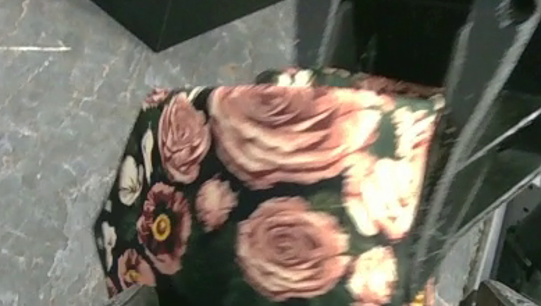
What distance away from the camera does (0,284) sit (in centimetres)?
34.3

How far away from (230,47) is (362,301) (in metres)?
0.480

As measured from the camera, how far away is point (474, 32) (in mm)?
157

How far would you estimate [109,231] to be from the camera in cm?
15.0

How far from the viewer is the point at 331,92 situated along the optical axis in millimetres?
120

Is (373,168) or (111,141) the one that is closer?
(373,168)

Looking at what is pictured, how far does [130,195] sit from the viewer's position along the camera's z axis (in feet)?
0.476

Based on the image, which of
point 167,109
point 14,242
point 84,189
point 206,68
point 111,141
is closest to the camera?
point 167,109

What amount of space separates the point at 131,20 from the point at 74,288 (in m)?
0.264

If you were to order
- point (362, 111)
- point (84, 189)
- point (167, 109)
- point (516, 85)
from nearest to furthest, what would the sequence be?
point (362, 111)
point (167, 109)
point (516, 85)
point (84, 189)

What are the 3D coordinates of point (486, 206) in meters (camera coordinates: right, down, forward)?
(0.066, 0.016, 0.179)

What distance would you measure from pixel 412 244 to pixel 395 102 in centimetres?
3.6

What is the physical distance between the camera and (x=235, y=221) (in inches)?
4.97

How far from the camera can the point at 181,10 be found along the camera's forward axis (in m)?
0.524

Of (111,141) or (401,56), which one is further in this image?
(111,141)

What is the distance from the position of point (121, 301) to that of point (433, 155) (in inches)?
3.16

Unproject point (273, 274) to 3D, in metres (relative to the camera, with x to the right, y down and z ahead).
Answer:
(0.001, 0.025, 0.123)

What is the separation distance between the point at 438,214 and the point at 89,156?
325mm

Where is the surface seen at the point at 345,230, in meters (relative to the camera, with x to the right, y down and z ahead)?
(0.015, 0.016, 0.121)

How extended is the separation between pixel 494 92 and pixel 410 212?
4.4 cm

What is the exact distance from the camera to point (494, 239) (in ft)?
1.677

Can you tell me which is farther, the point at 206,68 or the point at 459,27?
the point at 206,68

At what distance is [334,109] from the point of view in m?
0.119
